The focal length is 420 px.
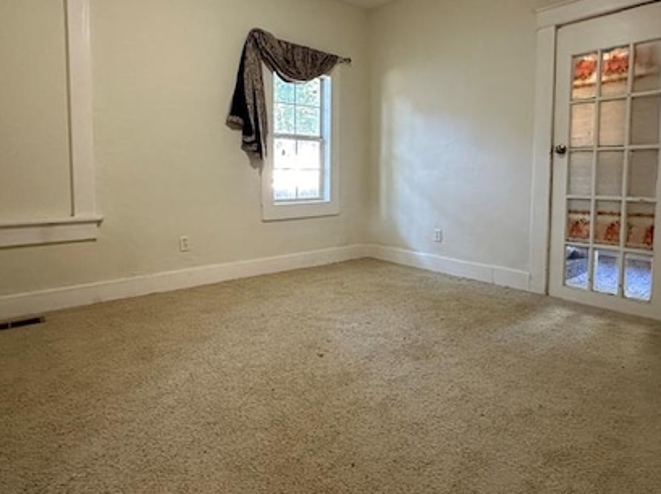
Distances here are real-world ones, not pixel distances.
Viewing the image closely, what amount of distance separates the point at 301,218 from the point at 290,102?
105 centimetres

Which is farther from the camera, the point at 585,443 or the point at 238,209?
the point at 238,209

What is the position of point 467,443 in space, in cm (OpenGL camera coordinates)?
(44, -61, -141)

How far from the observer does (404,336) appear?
230 centimetres

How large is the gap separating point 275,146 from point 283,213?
1.96 ft

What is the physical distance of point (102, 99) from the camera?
271 centimetres

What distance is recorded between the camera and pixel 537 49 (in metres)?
2.82

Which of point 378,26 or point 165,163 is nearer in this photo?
point 165,163

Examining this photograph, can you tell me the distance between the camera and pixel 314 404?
1643 mm

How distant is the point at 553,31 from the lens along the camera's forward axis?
271cm

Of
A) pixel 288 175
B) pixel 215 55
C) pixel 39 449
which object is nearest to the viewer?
pixel 39 449

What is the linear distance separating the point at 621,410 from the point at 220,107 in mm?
3031

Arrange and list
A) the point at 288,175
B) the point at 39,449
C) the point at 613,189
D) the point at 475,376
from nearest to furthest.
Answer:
the point at 39,449
the point at 475,376
the point at 613,189
the point at 288,175

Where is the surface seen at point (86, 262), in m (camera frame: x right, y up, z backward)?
(-1.58, -0.08, -2.82)

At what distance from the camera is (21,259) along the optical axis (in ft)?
8.54

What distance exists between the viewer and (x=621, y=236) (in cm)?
260

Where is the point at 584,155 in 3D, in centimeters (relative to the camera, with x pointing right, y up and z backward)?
(169, 62, -272)

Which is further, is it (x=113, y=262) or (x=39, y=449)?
(x=113, y=262)

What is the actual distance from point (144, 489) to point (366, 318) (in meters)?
1.53

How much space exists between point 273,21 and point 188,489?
3.36m

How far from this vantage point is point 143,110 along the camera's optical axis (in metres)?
2.88

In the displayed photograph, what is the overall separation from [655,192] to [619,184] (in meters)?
0.20

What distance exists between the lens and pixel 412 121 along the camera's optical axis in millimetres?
3764
